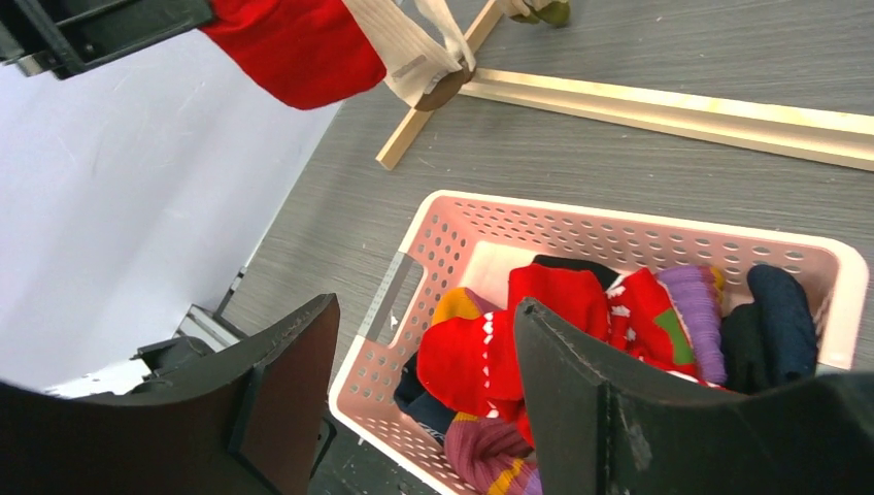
Could you estimate how far the red sock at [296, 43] is from the gripper's fingertips in each direction? Please give signed x, y, z in millimeters, where the axes are x right, y down, z forward.
=> [-83, -151, 132]
